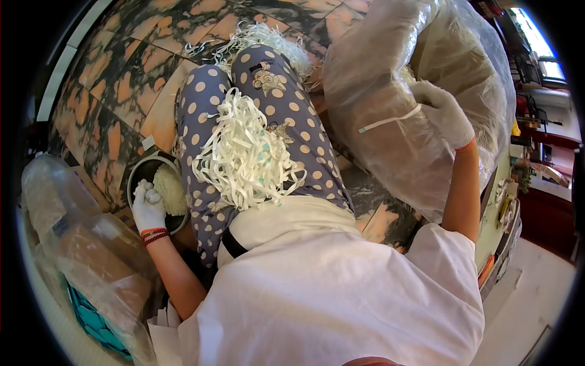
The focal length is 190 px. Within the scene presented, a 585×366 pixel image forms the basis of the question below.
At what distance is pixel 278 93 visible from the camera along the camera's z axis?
29.4 cm

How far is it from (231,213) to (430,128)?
1.314 feet

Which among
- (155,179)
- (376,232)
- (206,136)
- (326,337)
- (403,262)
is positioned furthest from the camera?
(376,232)

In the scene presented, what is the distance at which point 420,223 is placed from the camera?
101.2 cm

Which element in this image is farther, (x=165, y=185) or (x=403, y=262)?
(x=165, y=185)

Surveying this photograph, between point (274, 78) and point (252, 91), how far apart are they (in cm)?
4.5

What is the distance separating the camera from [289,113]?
0.31 metres

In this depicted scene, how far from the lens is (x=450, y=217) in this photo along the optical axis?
0.28 meters

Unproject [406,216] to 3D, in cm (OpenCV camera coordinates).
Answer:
(61.2, 13.8, 97.3)

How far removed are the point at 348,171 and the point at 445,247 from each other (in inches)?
24.45

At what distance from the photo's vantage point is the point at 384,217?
93.8 centimetres

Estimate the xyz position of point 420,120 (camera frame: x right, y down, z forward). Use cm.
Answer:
(19.6, -11.9, 24.9)

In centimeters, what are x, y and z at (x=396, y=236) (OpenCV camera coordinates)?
(55.6, 26.1, 98.2)

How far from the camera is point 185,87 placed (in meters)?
0.26

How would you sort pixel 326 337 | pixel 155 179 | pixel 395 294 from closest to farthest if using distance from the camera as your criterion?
pixel 326 337
pixel 395 294
pixel 155 179

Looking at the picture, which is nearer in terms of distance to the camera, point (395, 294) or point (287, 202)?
point (395, 294)

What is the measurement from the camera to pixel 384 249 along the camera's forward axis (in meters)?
0.24

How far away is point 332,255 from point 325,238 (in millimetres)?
27

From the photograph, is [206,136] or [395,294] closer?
[395,294]

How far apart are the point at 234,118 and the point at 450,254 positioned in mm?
413

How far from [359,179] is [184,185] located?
723 mm

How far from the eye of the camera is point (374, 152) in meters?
0.40

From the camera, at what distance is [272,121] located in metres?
0.32
